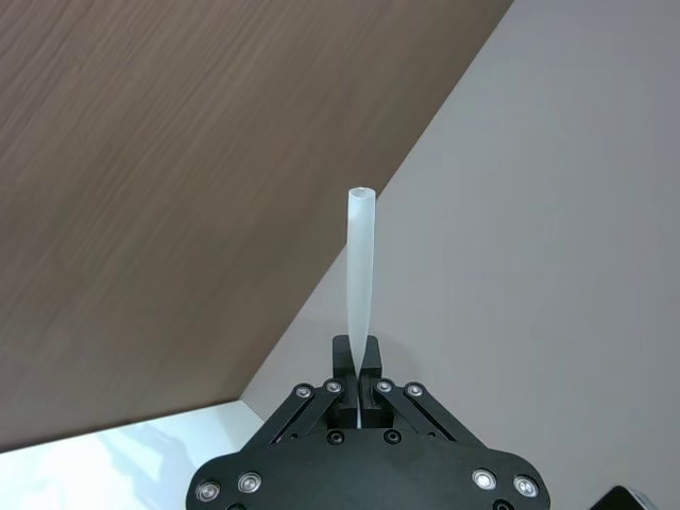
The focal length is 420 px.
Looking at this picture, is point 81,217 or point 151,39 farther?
point 81,217

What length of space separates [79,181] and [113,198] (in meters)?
0.033

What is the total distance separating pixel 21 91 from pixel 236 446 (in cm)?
56.5

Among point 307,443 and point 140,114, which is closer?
point 307,443

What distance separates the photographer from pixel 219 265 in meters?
0.502

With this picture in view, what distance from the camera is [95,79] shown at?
270mm

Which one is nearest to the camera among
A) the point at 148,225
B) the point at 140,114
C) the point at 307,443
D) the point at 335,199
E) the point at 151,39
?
the point at 307,443

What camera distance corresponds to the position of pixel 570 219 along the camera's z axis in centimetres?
62.5

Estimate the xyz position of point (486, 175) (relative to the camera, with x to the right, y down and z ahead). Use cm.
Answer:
(24.3, -13.5, 69.1)

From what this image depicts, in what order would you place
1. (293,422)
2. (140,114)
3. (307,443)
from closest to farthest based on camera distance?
1. (307,443)
2. (293,422)
3. (140,114)

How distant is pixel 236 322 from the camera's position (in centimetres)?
61.9

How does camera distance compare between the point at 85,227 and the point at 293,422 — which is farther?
the point at 85,227

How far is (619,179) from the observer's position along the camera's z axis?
60.9 cm

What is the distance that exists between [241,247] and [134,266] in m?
0.147

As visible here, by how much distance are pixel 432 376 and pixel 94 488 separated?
47.3cm

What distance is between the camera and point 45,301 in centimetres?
33.4

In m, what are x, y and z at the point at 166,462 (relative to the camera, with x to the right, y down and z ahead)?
(-0.216, 0.257, 0.517)

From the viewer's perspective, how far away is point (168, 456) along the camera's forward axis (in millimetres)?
528

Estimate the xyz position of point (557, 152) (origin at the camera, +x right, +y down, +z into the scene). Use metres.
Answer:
(0.342, -0.164, 0.650)

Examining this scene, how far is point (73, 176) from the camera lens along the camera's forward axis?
0.296m

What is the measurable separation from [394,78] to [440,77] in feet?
0.482

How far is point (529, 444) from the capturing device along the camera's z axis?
0.594 metres

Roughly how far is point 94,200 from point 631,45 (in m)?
0.766
